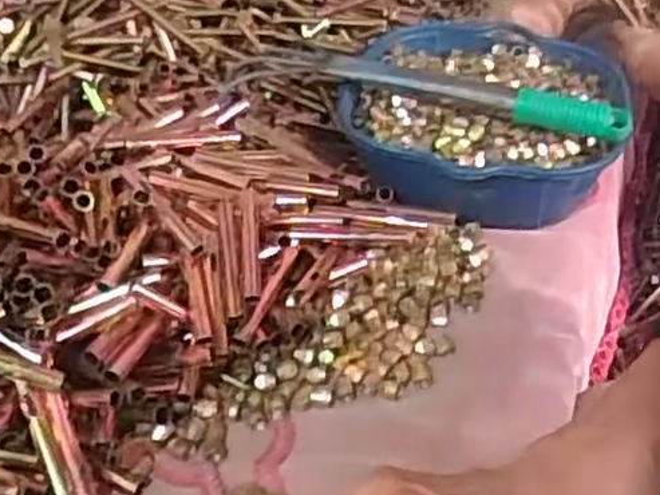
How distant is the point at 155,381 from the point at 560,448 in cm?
27.7

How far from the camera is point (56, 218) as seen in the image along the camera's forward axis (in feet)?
1.88

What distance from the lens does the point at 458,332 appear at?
59.0cm

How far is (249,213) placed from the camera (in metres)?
0.58

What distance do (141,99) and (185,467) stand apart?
366 millimetres

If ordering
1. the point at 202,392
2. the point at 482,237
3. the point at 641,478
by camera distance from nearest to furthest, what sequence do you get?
the point at 641,478
the point at 202,392
the point at 482,237

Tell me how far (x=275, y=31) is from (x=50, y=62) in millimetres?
212

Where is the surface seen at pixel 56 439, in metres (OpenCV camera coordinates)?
(-0.153, 0.108, 0.522)

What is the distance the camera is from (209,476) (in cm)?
53.1

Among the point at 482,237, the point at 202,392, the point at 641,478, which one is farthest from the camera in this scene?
the point at 482,237

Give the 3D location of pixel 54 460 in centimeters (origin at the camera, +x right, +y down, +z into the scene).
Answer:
(-15.4, 12.0, 52.2)

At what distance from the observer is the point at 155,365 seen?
553mm

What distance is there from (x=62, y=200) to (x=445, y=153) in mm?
269

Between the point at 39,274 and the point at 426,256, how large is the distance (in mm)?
258

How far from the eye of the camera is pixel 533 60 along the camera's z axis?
74.5 cm

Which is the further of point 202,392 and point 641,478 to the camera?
point 202,392

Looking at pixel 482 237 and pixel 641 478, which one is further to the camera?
pixel 482 237

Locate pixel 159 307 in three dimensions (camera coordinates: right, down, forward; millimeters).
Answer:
(-102, 35, 549)

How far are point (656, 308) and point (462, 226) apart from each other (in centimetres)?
55.4

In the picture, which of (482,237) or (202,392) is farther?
(482,237)

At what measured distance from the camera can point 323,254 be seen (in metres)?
0.63

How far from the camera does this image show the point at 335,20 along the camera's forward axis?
0.88 metres

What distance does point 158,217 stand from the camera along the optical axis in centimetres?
58.9
